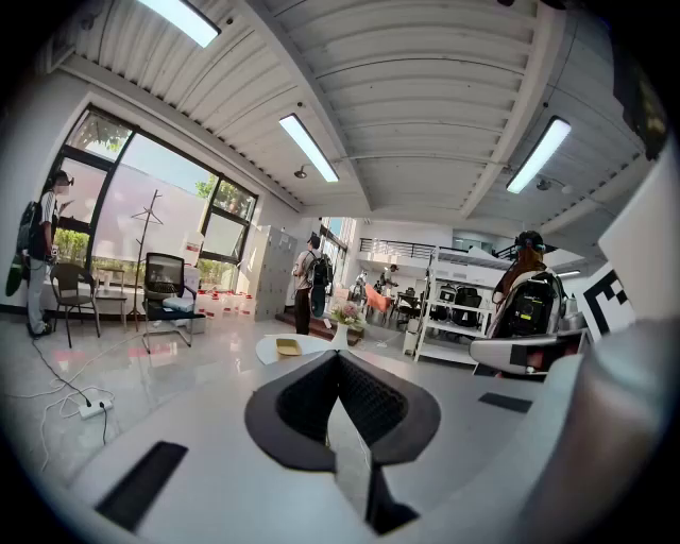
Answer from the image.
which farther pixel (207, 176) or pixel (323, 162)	pixel (207, 176)
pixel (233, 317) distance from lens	7.9 feet
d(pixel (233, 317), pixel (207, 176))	8.0 feet
